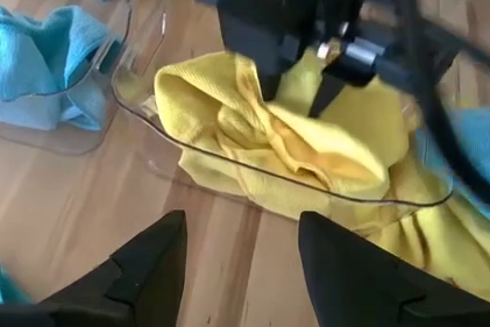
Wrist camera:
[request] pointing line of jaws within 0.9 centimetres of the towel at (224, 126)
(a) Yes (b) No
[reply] b
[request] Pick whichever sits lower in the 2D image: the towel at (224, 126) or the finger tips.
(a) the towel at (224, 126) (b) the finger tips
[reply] b
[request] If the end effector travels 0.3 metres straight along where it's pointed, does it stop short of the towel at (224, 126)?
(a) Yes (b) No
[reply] b
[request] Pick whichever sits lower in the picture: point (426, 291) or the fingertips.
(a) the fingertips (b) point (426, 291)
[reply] b
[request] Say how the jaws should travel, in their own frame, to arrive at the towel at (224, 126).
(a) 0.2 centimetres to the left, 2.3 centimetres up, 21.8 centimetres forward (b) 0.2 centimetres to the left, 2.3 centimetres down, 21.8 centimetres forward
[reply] b
